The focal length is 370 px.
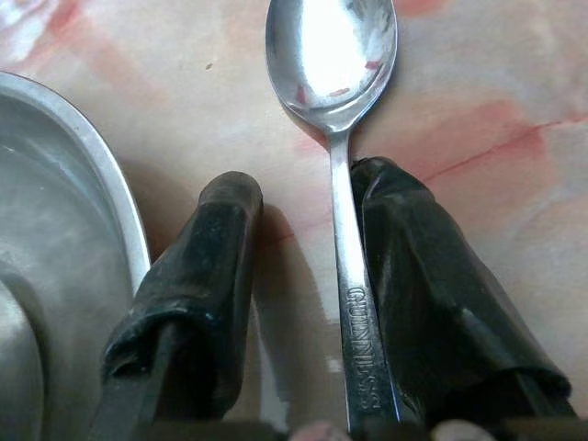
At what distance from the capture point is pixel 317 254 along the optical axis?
97mm

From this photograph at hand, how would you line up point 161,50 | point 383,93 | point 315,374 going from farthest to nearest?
1. point 161,50
2. point 383,93
3. point 315,374

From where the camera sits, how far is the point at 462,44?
0.367 feet

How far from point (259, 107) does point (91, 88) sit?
0.07 meters

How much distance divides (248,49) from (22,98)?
0.226 feet

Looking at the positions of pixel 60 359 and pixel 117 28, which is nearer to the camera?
pixel 60 359

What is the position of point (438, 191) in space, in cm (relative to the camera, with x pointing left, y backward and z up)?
(-3.9, -9.8, 0.7)

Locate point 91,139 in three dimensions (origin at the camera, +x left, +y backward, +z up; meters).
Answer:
(0.042, -0.077, 0.017)

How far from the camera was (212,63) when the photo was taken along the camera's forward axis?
12.8 centimetres

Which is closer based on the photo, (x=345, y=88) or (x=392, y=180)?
(x=392, y=180)

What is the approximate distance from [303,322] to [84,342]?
5.9 centimetres

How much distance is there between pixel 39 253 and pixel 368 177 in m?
0.10

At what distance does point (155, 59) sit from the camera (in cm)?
13.7

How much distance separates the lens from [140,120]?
0.13 meters

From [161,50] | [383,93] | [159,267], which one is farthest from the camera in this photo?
[161,50]

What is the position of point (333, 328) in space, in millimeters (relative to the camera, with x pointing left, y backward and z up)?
(-10, -89, -27)

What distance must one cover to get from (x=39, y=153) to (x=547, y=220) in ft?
0.45

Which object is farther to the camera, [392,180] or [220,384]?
[392,180]

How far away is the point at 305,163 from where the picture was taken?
0.352ft

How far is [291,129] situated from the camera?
11.2 centimetres

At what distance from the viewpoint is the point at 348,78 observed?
11.2 cm

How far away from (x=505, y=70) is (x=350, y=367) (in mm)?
96

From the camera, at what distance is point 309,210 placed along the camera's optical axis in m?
0.10
